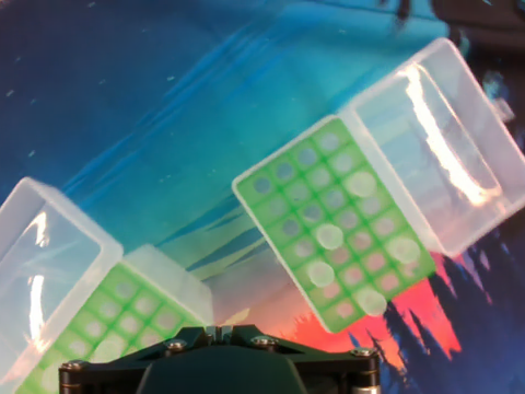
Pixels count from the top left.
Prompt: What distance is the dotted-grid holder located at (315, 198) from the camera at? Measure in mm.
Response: Around 331 mm

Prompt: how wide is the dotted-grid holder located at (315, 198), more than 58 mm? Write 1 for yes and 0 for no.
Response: 1

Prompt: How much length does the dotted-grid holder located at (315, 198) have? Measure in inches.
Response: Around 4.9 in

